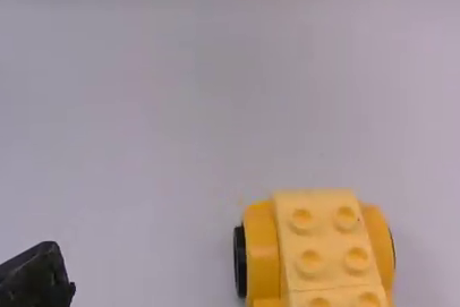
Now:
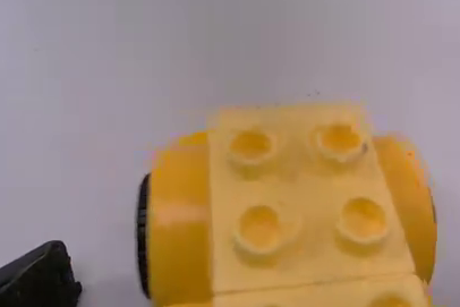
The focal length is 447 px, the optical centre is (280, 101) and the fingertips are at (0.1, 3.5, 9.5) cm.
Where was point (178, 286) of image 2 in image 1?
[263, 288]
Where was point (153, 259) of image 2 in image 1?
[249, 275]
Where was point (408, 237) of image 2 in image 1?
[378, 267]
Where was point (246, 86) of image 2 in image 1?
[280, 159]
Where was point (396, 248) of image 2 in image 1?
[372, 272]
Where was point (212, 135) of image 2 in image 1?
[279, 210]
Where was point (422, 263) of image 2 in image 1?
[385, 279]
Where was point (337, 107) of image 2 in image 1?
[343, 196]
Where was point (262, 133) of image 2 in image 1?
[306, 210]
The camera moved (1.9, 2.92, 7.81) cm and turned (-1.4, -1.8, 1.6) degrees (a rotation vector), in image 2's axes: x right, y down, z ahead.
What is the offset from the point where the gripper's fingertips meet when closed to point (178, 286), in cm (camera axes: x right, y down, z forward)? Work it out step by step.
Match in image 1: (263, 288)
Lens distortion: small
Corrected for the turn = (263, 288) rotated by (1.4, 1.8, -1.6) degrees = (282, 275)
Parallax in x = 282 - 178 = 104 px
Pixels from centre = 282 - 280 = 2 px
Depth = (focal length · move right - pixels from centre · move ahead) / parallax = (447 · 1.9 - 2 · 7.81) / 104 = (849.3 - 15.62) / 104 = 833.68 / 104 = 8.0 cm
Right of the camera = (x - centre x) · depth / focal length = (178 - 280) · 8.0 / 447 = -1.8 cm
Down from the camera = (y - centre y) · depth / focal length = (286 - 101) · 8.0 / 447 = 3.3 cm
From the fingertips = (right, down, depth) - fingertips = (-1.8, 3.3, 8.0) - (0.1, 3.5, 9.5) = (-1.9, -0.2, -1.5) cm
Would closing now pinch that exact spot? yes
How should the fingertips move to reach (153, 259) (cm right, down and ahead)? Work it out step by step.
Match in image 1: (249, 275)
Lens distortion: small
Corrected for the turn = (249, 275) rotated by (1.4, 1.8, -1.6) degrees = (268, 263)
Parallax in x = 268 - 153 = 115 px
Pixels from centre = 268 - 280 = -12 px
Depth = (focal length · move right - pixels from centre · move ahead) / parallax = (447 · 1.9 - (-12) · 7.81) / 115 = (849.3 - (-93.72)) / 115 = 943.02 / 115 = 8.2 cm
Right of the camera = (x - centre x) · depth / focal length = (153 - 280) · 8.2 / 447 = -2.3 cm
Down from the camera = (y - centre y) · depth / focal length = (259 - 101) · 8.2 / 447 = 2.9 cm
From the fingertips = (right, down, depth) - fingertips = (-2.3, 2.9, 8.2) - (0.1, 3.5, 9.5) = (-2.4, -0.6, -1.3) cm
Would closing now pinch that exact spot? maybe
